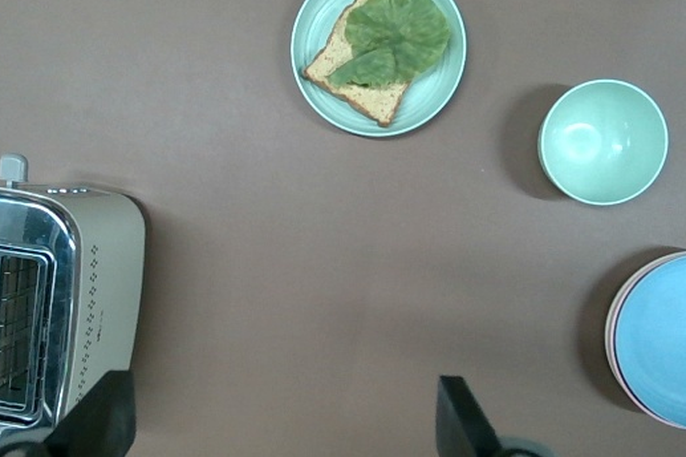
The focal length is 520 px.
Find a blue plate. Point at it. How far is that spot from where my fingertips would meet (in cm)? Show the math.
Where the fingertips would meet: at (286, 403), depth ≈ 16.4 cm
Blue plate: at (678, 319), depth ≈ 59.1 cm
Ahead = object depth - fingertip depth = 59.1 - 16.4 = 42.7 cm
Right of the fingertips ≈ 42.8 cm
Down from the fingertips ≈ 6.6 cm
Distance = sqrt(ahead^2 + right^2 + down^2) = sqrt(42.7^2 + 42.8^2 + 6.6^2) = 60.8 cm
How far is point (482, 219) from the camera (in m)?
0.61
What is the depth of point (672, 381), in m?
0.59
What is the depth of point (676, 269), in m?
0.58
